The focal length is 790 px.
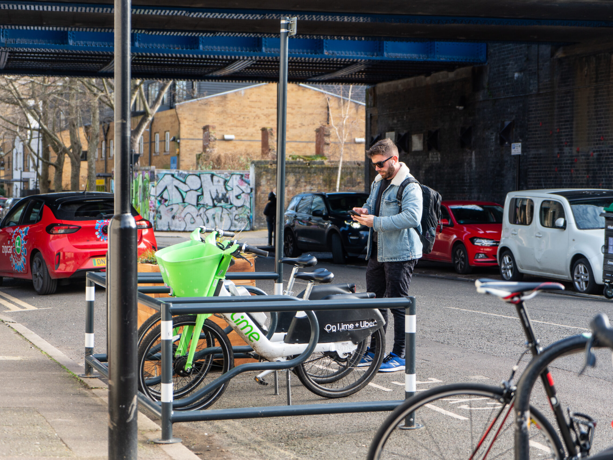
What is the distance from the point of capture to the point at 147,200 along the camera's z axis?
3793 centimetres

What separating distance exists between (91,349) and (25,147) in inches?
2803

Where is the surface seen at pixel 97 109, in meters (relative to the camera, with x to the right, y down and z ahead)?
(-10.17, -5.86, 38.51)

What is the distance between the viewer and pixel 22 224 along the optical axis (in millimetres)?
12774

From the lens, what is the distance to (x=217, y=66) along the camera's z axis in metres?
21.9

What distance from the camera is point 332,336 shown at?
578cm

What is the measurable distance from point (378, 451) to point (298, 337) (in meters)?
2.57

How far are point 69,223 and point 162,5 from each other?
4.96m

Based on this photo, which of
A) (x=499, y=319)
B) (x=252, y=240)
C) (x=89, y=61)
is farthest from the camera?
(x=252, y=240)

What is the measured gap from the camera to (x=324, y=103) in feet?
158

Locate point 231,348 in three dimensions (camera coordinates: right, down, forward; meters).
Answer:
(-0.51, 0.81, 5.40)

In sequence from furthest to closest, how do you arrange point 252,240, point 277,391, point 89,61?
1. point 252,240
2. point 89,61
3. point 277,391

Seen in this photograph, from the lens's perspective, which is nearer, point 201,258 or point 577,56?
point 201,258

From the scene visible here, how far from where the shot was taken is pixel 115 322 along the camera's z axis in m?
4.06

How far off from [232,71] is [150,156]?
27594 millimetres

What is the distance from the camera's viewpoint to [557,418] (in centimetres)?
296

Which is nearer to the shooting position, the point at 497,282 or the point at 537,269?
the point at 497,282

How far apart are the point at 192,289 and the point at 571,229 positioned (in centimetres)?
955

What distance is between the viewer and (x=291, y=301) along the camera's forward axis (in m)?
4.72

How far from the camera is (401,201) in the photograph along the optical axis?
6.66 m

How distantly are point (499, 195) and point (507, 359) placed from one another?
1368cm

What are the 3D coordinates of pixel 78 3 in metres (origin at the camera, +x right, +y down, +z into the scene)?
(-4.17, -4.14, 14.52)

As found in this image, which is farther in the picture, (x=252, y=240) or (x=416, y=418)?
(x=252, y=240)
